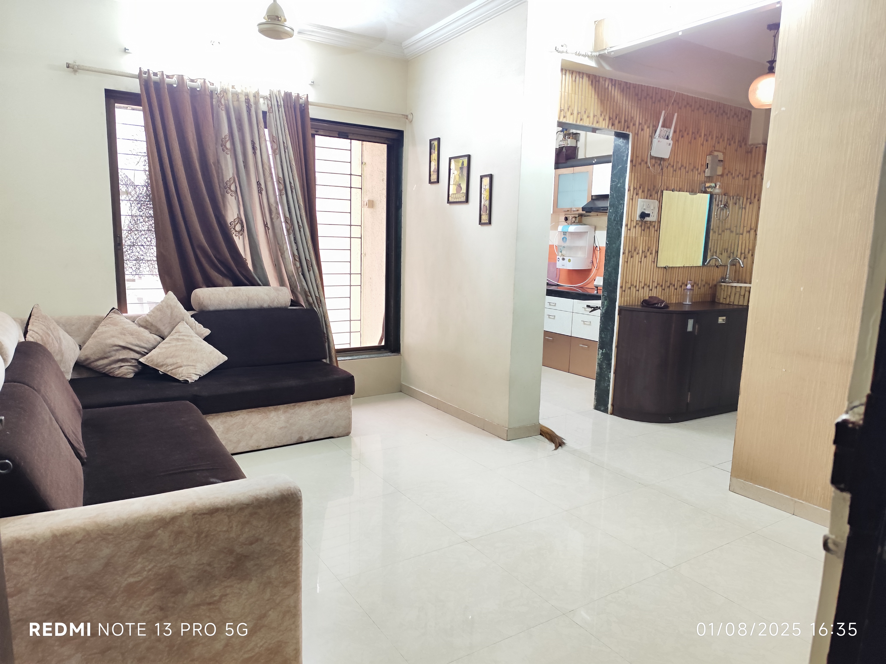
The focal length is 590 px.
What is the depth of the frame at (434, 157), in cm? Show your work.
Edges: (434, 138), (433, 183)
Real span ≈ 34.5 cm
Apparent span = sqrt((434 - 433)^2 + (183 - 138)^2) = 45 px
Depth = focal length * real span / apparent span = 590 * 34.5 / 45 = 452.3 cm
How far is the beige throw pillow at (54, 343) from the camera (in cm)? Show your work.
Edges: (35, 304), (68, 378)
Real span ≈ 44.1 cm
Apparent span = sqrt((68 - 35)^2 + (378 - 304)^2) = 81 px
Depth = focal length * real span / apparent span = 590 * 44.1 / 81 = 321.2 cm
